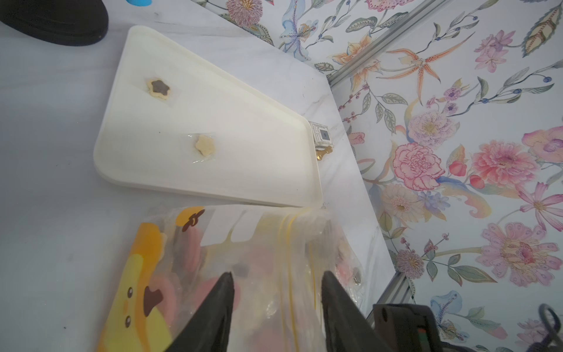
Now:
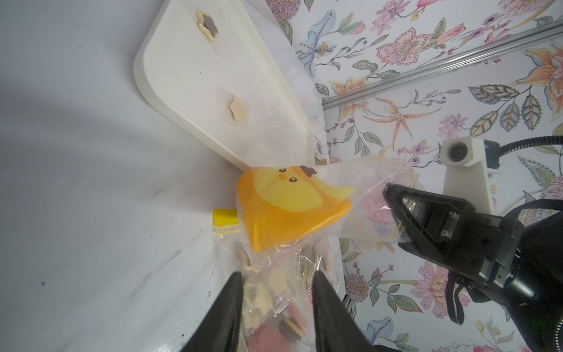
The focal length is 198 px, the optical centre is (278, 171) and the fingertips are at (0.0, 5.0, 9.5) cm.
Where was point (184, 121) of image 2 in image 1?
[143, 185]
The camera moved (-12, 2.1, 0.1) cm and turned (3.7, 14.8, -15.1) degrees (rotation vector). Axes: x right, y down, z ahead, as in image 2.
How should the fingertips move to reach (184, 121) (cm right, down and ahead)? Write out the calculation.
In image 1: (143, 185)
Lens distortion: small
Corrected for the turn = (143, 185) rotated by (-3.7, -14.8, 15.1) degrees = (49, 150)
Parallax in x = 49 - 184 = -135 px
Pixels from centre = 49 - 278 = -229 px
Depth = (focal length * move right - pixels from centre * move ahead) / parallax = (198 * (-12) - (-229) * 0.1) / (-135) = (-2376 - (-22.9)) / (-135) = -2353.1 / (-135) = 17.4 cm
Right of the camera ≈ -8.4 cm
Down from the camera ≈ -4.2 cm
Offset = (right, down, depth) - fingertips = (-8.4, -4.2, 17.4) - (0.0, 5.0, 9.5) = (-8.4, -9.2, 7.9) cm
Is that point where the fingertips would close? no
